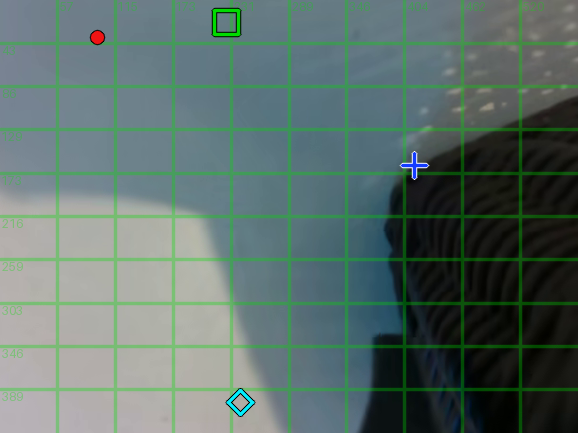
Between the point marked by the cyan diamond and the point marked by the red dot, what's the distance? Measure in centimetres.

12.0

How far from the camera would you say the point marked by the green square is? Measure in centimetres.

11.3

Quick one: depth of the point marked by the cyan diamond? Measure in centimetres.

16.7

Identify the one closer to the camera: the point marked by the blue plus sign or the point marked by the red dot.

point marked by the red dot

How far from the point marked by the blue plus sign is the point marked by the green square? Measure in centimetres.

6.6

